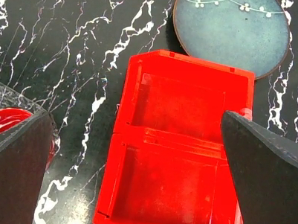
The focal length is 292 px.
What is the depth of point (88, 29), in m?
0.49
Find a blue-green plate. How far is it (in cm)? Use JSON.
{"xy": [231, 23], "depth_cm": 52.4}
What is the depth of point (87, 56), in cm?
47.4
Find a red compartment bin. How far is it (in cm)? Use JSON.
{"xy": [183, 146], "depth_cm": 37.2}
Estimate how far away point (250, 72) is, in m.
0.42
